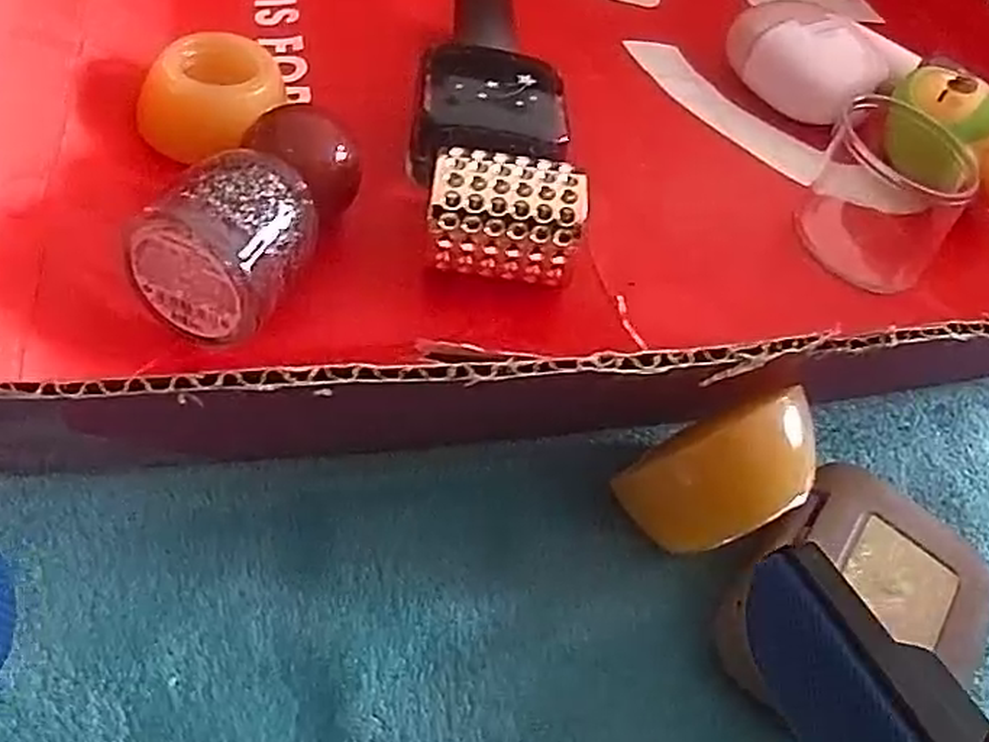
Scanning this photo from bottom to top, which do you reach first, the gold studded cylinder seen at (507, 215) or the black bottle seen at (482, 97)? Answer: the gold studded cylinder
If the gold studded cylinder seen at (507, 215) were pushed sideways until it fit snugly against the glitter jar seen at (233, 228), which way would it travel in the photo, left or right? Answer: left
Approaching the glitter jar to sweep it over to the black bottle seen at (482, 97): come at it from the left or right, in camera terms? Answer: left
